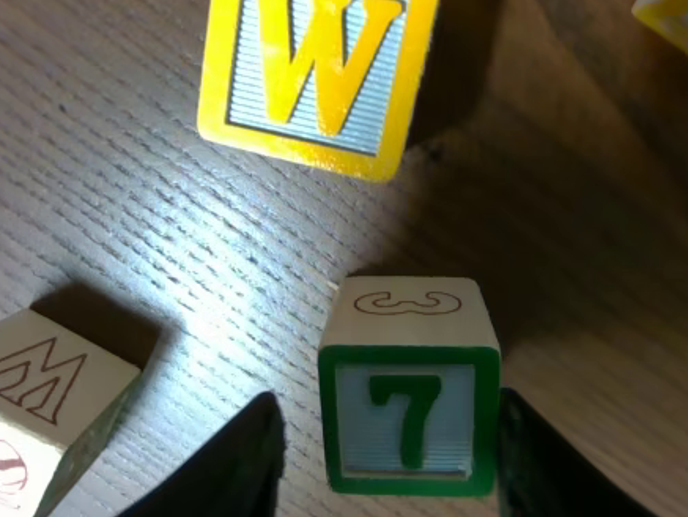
**What is the direct line distance between the spot at (602, 267) and the spot at (395, 502)? (in cm) Say it as you would aloud.**
Eight centimetres

**Looking at this photo, would you say the spot at (332, 410) is nearer to the camera than the spot at (518, 369)?**
Yes

**Range to the spot at (395, 502)? (in cm) Say it as you would aloud.**
Thirteen centimetres

**What distance is the spot at (386, 314) from the camera at? (in cm) Say it as you would aloud.**
Nine centimetres

**What is the distance between the camera and the spot at (602, 267)? (in cm) Say it as you would aloud.**
Ten centimetres

**Along the viewing direction, how far away is the spot at (509, 100)? (in cm) Say it as you would aloud.**
Ten centimetres

**Camera-to-spot at (384, 10) range? (in cm) Say it as you would aloud.**
Seven centimetres

**What distance is there between the spot at (518, 369) and the spot at (332, 410)? (in cm) Say it as you would aloud.**
Five centimetres

